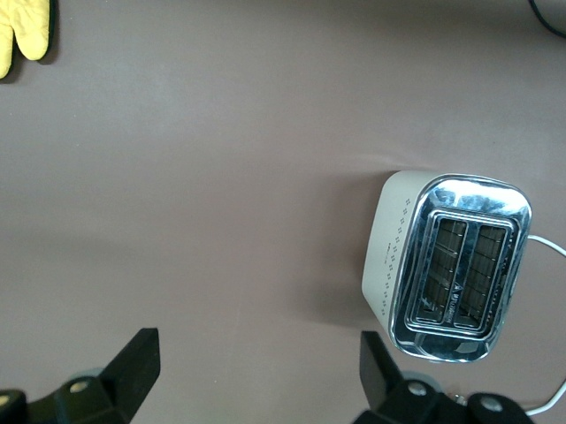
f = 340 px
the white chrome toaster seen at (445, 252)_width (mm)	212
